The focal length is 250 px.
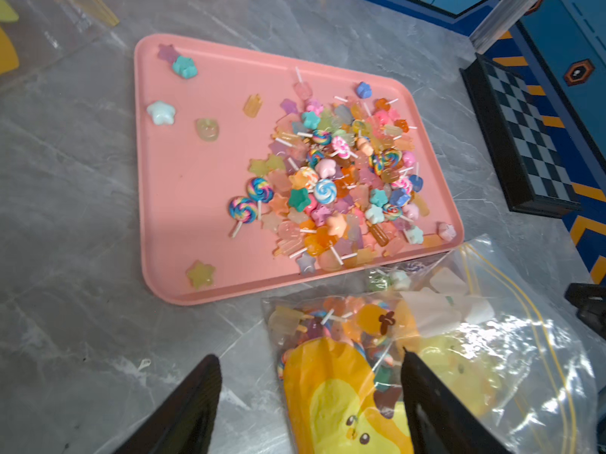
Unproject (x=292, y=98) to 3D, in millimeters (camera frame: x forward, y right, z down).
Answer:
(326, -14, -155)

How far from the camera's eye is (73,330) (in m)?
0.184

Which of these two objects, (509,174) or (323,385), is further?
(509,174)

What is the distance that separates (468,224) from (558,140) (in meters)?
0.386

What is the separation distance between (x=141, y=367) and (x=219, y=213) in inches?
4.95

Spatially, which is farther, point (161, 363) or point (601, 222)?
point (601, 222)

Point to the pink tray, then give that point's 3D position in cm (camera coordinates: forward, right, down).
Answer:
(177, 188), at (23.7, -11.4, -3.3)

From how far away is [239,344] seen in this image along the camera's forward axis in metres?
0.218

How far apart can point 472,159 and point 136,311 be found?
51.7 cm

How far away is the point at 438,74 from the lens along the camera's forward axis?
19.43 inches

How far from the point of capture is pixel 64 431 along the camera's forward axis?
16.8cm

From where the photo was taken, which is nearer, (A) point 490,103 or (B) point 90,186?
(B) point 90,186

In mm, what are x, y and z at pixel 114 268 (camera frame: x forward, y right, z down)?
(204, -145, 30)

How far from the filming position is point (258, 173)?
0.889 ft

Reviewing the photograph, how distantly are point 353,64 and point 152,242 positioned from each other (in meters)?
0.379

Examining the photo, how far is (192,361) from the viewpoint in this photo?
20.2 centimetres

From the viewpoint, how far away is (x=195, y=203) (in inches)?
9.40

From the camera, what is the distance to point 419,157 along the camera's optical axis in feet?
1.245
